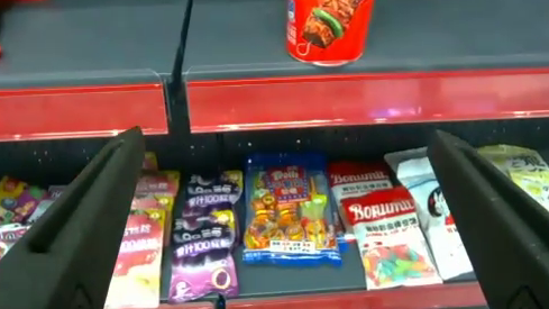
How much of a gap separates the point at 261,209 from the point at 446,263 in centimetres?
31.7

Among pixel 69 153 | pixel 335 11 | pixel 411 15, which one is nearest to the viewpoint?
pixel 335 11

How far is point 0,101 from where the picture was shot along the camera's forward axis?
0.271 metres

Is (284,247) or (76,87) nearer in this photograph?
(76,87)

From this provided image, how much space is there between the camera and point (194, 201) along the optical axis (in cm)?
67.7

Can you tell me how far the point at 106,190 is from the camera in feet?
0.308

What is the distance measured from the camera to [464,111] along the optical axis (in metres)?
0.302

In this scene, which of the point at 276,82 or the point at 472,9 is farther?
the point at 472,9

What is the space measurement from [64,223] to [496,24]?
383 mm

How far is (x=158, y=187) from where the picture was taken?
2.272 feet

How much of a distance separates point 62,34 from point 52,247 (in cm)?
32.0

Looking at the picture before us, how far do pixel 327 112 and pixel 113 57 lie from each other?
179 mm

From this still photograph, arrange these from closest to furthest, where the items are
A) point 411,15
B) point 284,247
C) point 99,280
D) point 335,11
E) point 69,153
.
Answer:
point 99,280
point 335,11
point 411,15
point 284,247
point 69,153

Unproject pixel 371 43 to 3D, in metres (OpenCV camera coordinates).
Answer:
(0.081, -0.093, 0.316)

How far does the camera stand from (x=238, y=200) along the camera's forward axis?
0.680m

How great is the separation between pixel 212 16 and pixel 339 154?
1.572 ft

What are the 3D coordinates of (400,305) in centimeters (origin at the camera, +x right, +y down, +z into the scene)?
(20.5, 24.6, 60.6)

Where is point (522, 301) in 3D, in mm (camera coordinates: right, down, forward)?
(54, 32, 82)

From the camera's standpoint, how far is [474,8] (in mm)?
367

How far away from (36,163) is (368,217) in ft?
2.147

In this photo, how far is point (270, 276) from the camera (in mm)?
590

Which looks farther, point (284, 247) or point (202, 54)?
point (284, 247)

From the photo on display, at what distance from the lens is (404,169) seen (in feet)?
2.264
